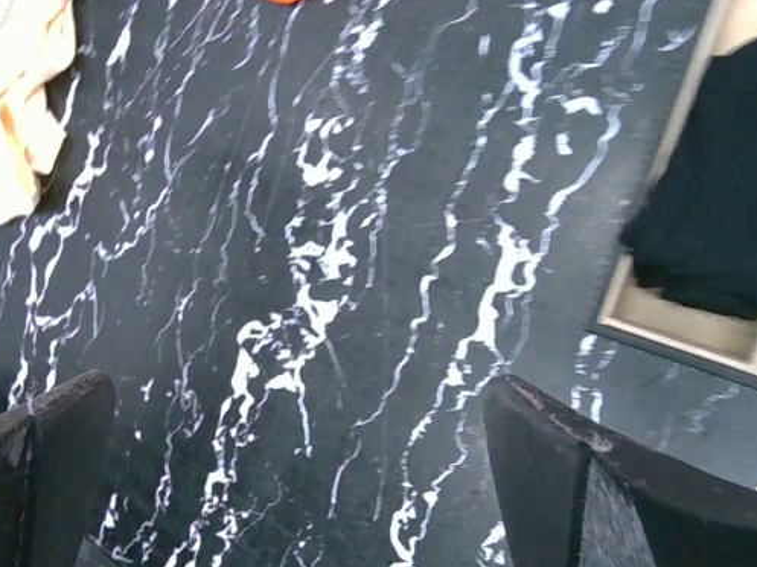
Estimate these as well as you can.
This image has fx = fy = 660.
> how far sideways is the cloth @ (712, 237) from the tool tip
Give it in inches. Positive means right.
5.9
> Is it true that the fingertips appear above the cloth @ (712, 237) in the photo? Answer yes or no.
no
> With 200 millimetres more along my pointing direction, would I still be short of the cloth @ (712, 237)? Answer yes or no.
no
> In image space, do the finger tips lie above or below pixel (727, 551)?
above
